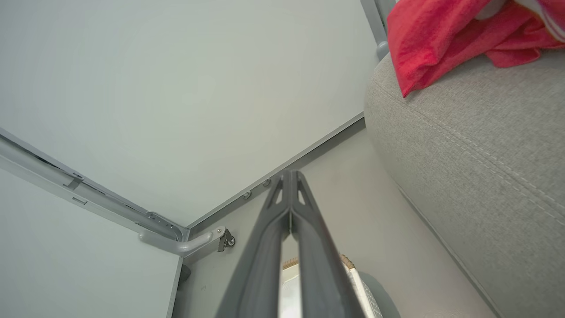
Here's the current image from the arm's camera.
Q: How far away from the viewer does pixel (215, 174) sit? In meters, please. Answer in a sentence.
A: The range from the camera to pixel (215, 174) is 0.760 meters.
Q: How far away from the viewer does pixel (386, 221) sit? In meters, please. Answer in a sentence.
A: The range from the camera to pixel (386, 221) is 0.514 meters.
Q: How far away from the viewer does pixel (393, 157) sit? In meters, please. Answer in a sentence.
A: The range from the camera to pixel (393, 157) is 0.326 meters.
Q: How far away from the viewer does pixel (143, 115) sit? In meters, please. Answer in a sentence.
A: The range from the camera to pixel (143, 115) is 0.602 meters.
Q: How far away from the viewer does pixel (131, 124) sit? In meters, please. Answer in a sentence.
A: The range from the camera to pixel (131, 124) is 0.611 meters.
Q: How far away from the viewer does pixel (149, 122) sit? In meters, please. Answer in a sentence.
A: The range from the camera to pixel (149, 122) is 0.616 meters.
